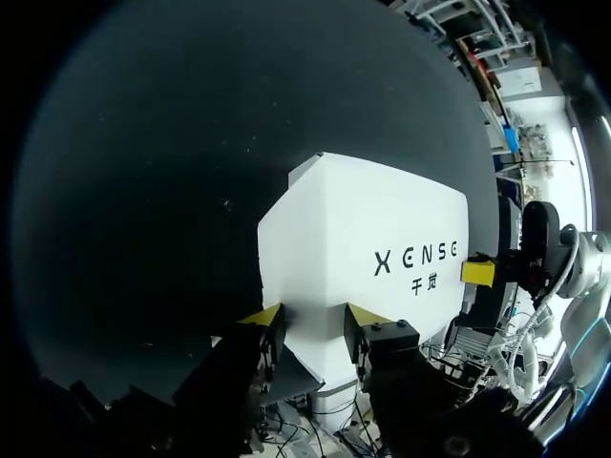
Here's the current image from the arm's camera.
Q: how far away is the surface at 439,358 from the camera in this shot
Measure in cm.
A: 127 centimeters
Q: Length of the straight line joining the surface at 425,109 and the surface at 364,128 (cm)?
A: 15 centimeters
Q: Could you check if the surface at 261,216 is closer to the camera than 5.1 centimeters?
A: no
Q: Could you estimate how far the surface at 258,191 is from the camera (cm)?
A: 12 centimeters
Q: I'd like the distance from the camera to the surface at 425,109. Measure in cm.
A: 22 centimeters
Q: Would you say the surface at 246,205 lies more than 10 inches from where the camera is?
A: no
